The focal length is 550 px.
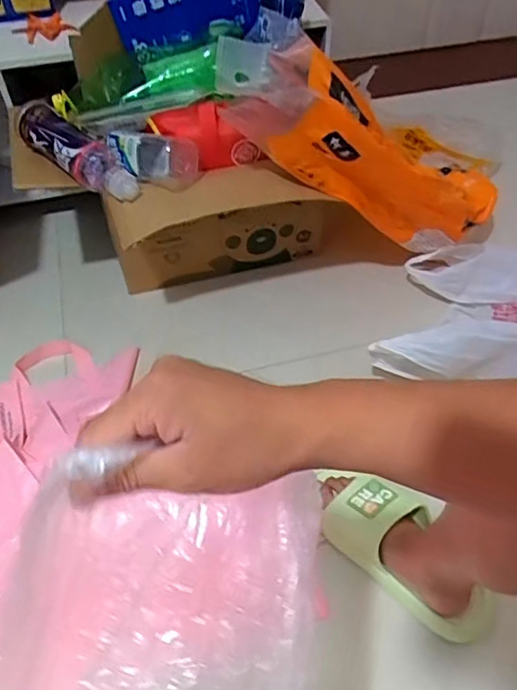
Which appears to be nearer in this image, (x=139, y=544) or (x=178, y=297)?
(x=139, y=544)

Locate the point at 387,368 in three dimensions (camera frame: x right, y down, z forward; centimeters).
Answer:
(20.5, 3.7, 88.2)

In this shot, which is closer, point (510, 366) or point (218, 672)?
point (218, 672)

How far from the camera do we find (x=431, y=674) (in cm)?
67.5

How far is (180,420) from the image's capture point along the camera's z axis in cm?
24.8

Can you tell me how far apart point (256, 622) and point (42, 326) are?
3.025ft

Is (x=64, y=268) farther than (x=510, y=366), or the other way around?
(x=64, y=268)

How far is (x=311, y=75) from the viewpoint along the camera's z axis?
0.84 metres

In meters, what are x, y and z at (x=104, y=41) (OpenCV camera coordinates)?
(-0.261, -0.513, 0.935)

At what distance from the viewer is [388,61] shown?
1.81m

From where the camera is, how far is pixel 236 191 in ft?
2.73

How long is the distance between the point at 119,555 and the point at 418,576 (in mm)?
489

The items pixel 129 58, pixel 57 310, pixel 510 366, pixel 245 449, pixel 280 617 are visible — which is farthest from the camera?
pixel 57 310

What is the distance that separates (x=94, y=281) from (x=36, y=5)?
0.55 metres

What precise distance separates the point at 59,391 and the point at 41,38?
2.244 ft

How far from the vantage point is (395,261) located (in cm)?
115.4

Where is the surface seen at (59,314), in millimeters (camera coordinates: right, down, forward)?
(-399, -60, 1108)

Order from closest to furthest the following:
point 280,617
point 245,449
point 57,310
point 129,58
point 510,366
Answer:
1. point 245,449
2. point 280,617
3. point 510,366
4. point 129,58
5. point 57,310

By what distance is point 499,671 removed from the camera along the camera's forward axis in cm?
65.9

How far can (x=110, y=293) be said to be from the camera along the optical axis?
1.12 metres

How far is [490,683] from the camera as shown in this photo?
660 millimetres

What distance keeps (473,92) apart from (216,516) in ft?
5.59

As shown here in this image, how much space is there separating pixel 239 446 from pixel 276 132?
64.9cm
